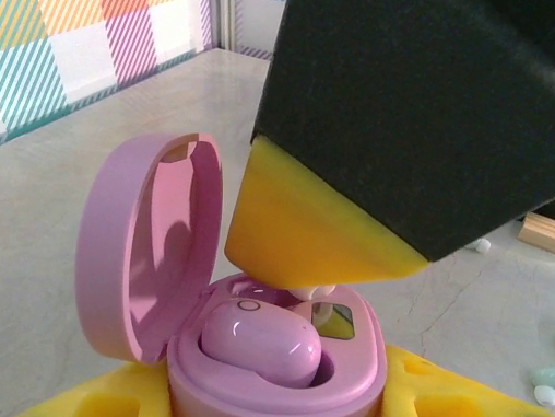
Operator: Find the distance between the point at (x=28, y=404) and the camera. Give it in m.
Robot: 0.24 meters
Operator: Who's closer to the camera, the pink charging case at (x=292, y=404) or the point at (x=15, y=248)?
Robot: the pink charging case at (x=292, y=404)
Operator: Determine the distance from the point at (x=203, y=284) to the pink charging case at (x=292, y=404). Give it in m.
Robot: 0.05 meters
